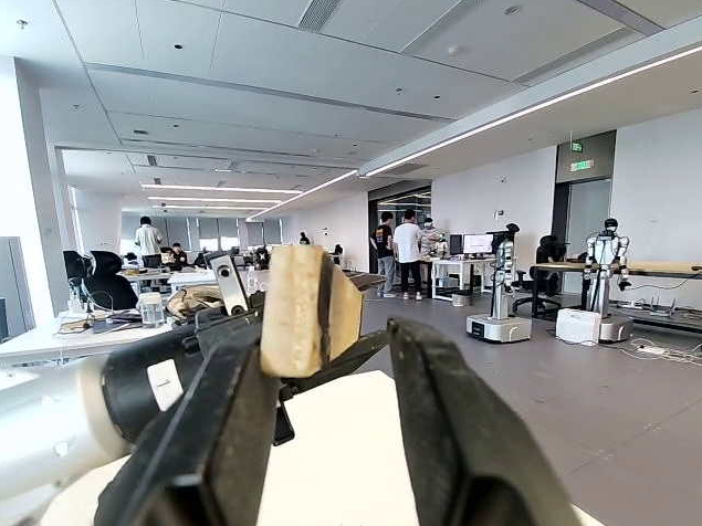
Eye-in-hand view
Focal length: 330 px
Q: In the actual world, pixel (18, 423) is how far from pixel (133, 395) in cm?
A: around 5.9 centimetres
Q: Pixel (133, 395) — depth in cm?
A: around 16.4 centimetres
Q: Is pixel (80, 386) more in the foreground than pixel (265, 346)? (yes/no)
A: no
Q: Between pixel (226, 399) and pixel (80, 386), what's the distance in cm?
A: around 16.0 centimetres
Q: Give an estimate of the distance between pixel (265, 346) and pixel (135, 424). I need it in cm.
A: around 14.0 centimetres
